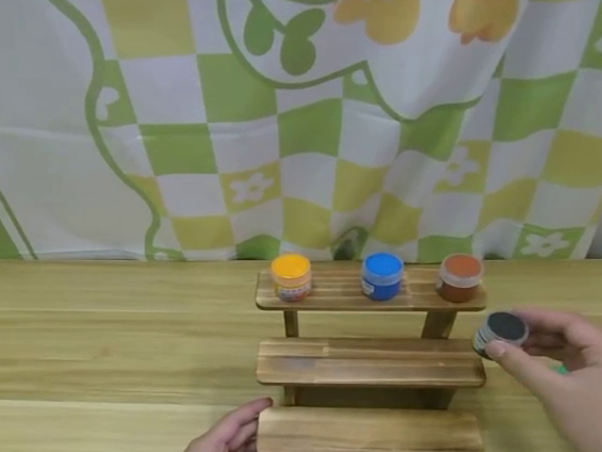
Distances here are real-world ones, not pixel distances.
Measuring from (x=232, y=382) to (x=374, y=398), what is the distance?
0.562ft

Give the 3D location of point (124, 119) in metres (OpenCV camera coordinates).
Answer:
(-0.180, -0.119, 0.536)

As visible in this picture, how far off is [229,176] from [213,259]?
17.3 cm

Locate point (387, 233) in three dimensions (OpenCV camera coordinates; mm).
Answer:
(109, 12, 657)

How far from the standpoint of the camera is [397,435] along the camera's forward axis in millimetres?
440

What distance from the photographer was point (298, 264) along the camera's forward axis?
0.437 m

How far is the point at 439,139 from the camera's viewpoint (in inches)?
21.31

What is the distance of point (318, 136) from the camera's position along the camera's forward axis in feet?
1.907

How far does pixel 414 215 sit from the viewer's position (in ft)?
2.091

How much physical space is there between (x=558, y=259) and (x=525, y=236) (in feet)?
0.228

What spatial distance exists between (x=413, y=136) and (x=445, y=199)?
11.8 cm

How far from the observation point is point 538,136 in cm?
57.3

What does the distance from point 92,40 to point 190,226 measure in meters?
0.248

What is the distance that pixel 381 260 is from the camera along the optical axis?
43.0 centimetres

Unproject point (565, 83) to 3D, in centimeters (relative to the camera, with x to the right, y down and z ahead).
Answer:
(25.5, -15.0, 53.0)

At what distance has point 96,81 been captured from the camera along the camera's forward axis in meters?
0.513

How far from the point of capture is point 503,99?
21.11 inches
